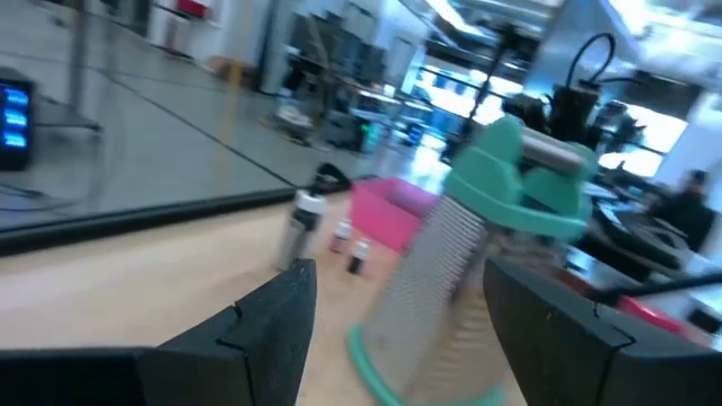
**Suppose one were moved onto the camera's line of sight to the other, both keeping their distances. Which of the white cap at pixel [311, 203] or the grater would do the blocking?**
the grater

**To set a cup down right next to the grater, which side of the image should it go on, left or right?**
right

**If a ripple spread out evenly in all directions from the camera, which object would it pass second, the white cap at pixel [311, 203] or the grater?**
the white cap

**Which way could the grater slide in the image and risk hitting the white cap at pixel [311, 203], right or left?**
left

